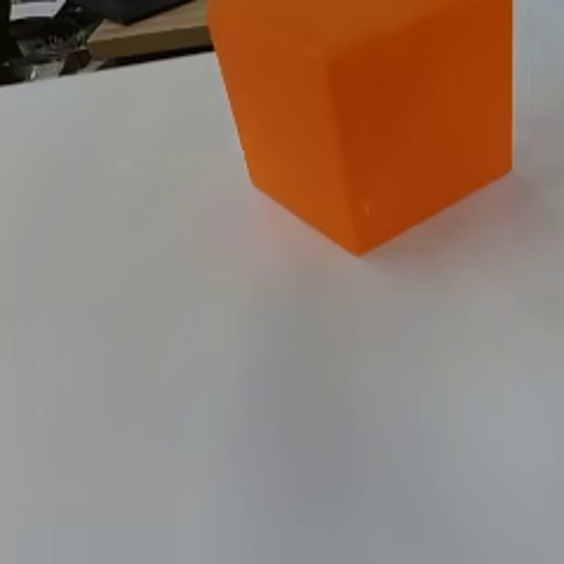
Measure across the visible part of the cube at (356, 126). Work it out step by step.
True size ≈ 6.6 cm
Edge pixels: (238, 126), (511, 126)
Size in pixels = 511 − 238 = 273 px
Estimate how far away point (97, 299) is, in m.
0.16
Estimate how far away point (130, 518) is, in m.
0.12
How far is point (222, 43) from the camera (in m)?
0.16
